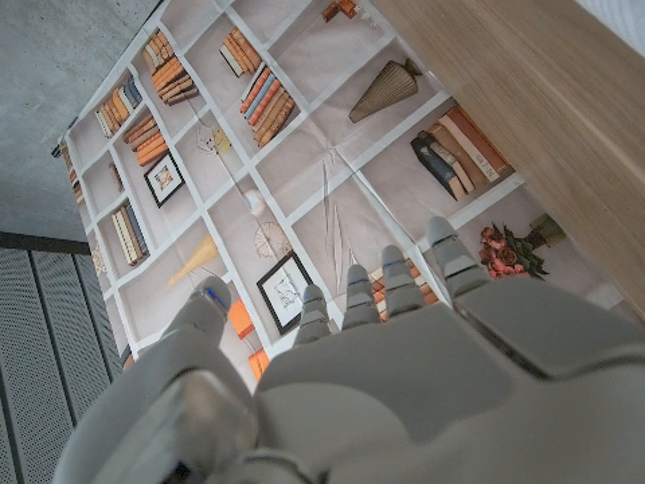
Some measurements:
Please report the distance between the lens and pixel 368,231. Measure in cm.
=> Close to 51.8 centimeters.
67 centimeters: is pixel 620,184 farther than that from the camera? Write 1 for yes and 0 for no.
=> 0
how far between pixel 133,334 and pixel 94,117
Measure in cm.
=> It comes to 61.5 centimeters.
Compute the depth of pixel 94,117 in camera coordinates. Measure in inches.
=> Roughly 32.3 inches.
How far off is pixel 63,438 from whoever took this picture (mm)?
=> I'd say 979 millimeters.
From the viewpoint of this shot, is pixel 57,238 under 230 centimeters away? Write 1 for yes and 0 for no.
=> 1
